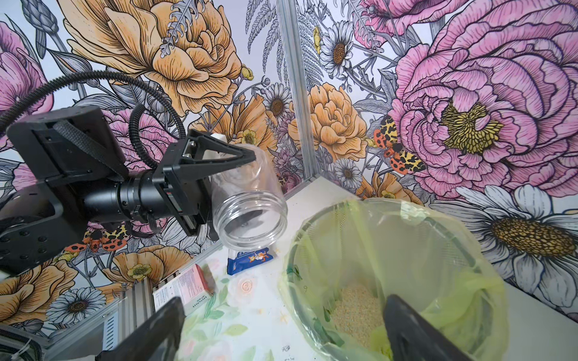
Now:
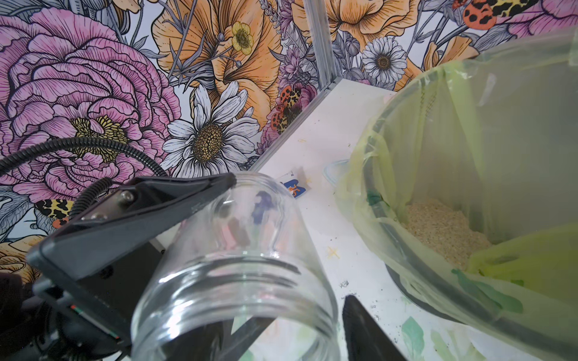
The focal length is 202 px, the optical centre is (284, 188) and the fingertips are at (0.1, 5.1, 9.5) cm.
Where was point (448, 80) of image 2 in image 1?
[350, 209]
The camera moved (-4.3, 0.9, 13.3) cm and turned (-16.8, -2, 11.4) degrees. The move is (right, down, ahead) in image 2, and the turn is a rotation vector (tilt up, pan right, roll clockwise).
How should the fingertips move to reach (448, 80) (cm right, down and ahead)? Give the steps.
Match in image 1: (350, 209)
Lens distortion: small
Corrected for the turn = (350, 209) rotated by (16.8, 2, -11.4) degrees = (356, 135)
Parallax in x = 356 - 448 = -92 px
Pixels from centre = 356 - 284 = 72 px
Depth = (focal length · move right - pixels from centre · move ahead) / parallax = (202 · (-4.3) - 72 · 13.3) / (-92) = (-868.6 - 957.6) / (-92) = -1826.2 / (-92) = 19.9 cm
Right of the camera ≈ 16.2 cm
Down from the camera ≈ -10.0 cm
From the fingertips = (right, down, depth) - fingertips = (16.2, -10.0, 19.9) - (0.1, 5.1, 9.5) = (16.1, -15.1, 10.4) cm
Would closing now pinch that exact spot? no
